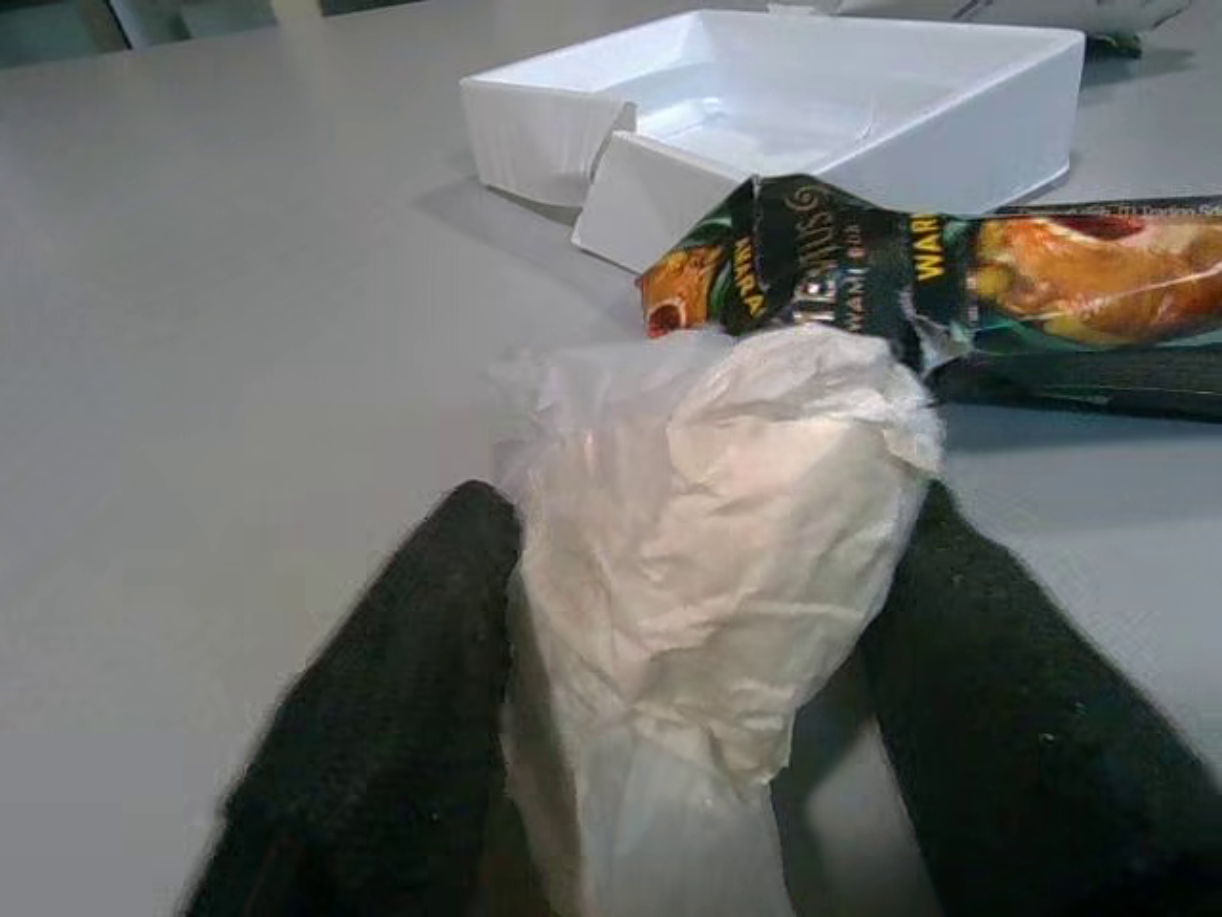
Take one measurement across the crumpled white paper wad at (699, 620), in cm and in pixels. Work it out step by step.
Actual span ≈ 3.8 cm
Endpoints: (510, 622), (870, 620)
Apparent span = √((870 − 510)² + (622 − 620)²) = 360 px
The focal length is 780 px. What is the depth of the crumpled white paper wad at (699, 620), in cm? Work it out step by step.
Depth = focal length × actual span ÷ apparent span = 780 × 3.8 ÷ 360 = 8.2 cm
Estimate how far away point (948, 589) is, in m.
0.074
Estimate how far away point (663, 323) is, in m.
0.144
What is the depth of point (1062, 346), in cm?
11.2
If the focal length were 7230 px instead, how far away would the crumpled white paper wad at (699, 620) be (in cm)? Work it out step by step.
Depth = focal length × actual span ÷ apparent span = 7230 × 3.8 ÷ 360 = 76.3 cm
